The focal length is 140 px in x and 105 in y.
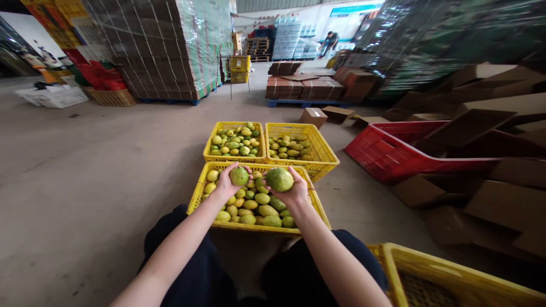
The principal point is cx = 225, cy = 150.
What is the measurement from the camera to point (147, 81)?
1.78 meters

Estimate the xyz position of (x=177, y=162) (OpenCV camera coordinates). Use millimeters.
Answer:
(-376, 122, 1052)

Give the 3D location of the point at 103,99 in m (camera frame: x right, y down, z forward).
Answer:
(-1.852, -1.030, 2.053)

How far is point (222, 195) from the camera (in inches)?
12.98

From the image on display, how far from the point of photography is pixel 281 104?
1785mm

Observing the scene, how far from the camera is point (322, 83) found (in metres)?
1.64

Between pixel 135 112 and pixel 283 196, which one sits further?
pixel 135 112

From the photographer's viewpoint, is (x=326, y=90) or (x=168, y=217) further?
(x=326, y=90)

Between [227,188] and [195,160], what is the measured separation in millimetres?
765

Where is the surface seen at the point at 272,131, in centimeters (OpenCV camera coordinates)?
(37.8, -20.1, 110.7)

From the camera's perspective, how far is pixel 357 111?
176.0cm

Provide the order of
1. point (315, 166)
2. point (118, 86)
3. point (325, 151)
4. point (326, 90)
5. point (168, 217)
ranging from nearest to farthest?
1. point (168, 217)
2. point (315, 166)
3. point (325, 151)
4. point (326, 90)
5. point (118, 86)

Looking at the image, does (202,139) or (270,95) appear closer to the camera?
(202,139)

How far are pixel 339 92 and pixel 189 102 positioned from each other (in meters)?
1.95

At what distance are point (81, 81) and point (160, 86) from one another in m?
1.25

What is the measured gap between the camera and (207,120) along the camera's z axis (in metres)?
1.58

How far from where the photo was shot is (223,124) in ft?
3.48

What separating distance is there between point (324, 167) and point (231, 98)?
6.287 ft

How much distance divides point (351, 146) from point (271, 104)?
1075 millimetres

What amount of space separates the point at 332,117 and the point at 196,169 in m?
1.65

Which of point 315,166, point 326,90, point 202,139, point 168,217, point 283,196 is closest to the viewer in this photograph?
point 283,196

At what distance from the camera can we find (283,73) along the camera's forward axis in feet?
6.73

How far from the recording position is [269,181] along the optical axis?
31.9 centimetres
